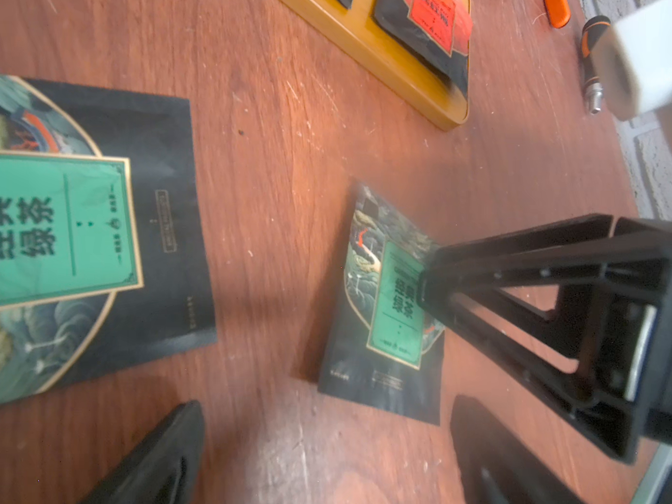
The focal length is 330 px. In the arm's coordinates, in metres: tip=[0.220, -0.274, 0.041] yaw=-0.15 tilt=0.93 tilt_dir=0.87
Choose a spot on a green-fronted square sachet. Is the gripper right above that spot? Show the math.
Green-fronted square sachet: at (6, 228)
Where the gripper would land: (282, 394)
Gap right in the image: about -0.082 m
Gap up in the image: about 0.045 m
Image right, in the arm's axes = (cos(yaw), sin(yaw)) = (cos(-0.15), sin(-0.15)) = (0.989, -0.149)
Image up, in the arm's axes = (-sin(yaw), cos(yaw)) = (0.149, 0.989)
Move = gap right * image right + gap up * image up = -0.082 * (0.989, -0.149) + 0.045 * (0.149, 0.989) = (-0.074, 0.057) m
New position = tip + move = (0.220, -0.274) + (-0.074, 0.057) = (0.146, -0.217) m
Length of the move = sqrt((-0.074)^2 + 0.057^2) = 0.093 m
Lined up (within 0.02 m)? 0.093 >= 0.02, so no
